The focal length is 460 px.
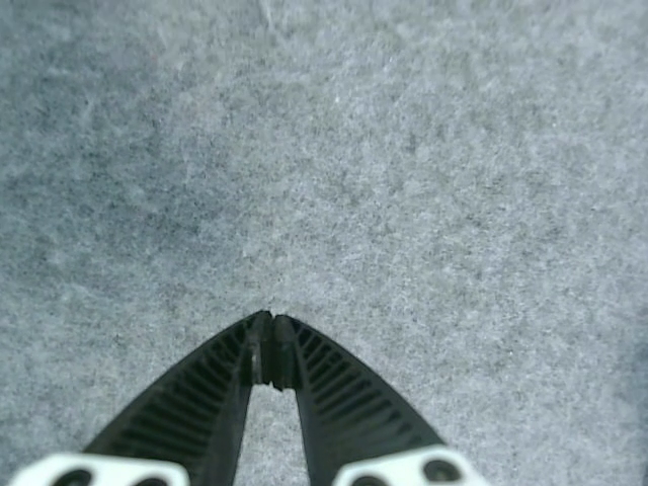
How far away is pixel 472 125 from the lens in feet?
0.572

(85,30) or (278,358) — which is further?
(85,30)

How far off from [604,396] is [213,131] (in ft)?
0.597

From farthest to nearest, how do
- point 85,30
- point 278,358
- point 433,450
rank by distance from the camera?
point 85,30
point 278,358
point 433,450

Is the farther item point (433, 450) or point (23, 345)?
point (23, 345)

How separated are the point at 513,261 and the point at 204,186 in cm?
12.0

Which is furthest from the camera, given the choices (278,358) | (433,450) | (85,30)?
(85,30)

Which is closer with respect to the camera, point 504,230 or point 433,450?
point 433,450

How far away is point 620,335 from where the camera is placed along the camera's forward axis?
0.593ft

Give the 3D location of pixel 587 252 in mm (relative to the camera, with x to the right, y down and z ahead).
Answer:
(105, 6, 179)

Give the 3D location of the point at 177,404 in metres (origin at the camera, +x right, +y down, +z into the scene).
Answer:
(-0.028, 0.033, 0.092)

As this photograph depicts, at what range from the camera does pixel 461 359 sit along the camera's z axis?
0.176 metres

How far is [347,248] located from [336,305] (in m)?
0.022

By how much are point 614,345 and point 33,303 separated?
219 millimetres

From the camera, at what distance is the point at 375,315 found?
17.3 cm

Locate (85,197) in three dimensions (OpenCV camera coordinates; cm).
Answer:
(-8.3, -1.4, 16.5)

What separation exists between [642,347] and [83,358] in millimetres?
213

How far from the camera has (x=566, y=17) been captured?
177 mm

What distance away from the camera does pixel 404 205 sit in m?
0.173

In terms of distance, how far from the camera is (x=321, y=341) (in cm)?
11.5

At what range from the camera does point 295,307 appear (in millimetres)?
171

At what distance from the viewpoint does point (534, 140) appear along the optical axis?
0.580 ft

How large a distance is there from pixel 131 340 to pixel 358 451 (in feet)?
0.371
